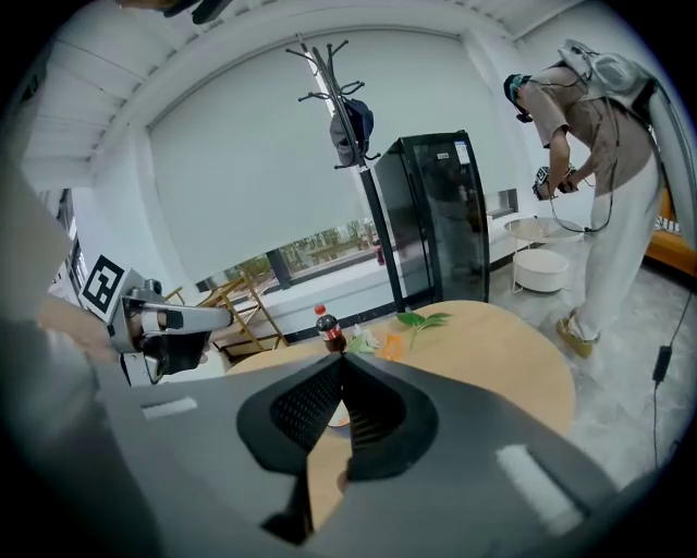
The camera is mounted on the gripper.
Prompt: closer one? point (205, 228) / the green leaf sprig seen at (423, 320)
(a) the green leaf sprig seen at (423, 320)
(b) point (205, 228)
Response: a

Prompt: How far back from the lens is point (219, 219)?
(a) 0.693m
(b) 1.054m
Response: b

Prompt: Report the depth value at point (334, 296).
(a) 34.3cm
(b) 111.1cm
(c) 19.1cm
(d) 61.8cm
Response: b

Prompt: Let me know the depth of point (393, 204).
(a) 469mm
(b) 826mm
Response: b

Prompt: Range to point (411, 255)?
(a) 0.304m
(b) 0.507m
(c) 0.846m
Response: c

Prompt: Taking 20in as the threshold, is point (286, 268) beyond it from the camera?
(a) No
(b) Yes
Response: b

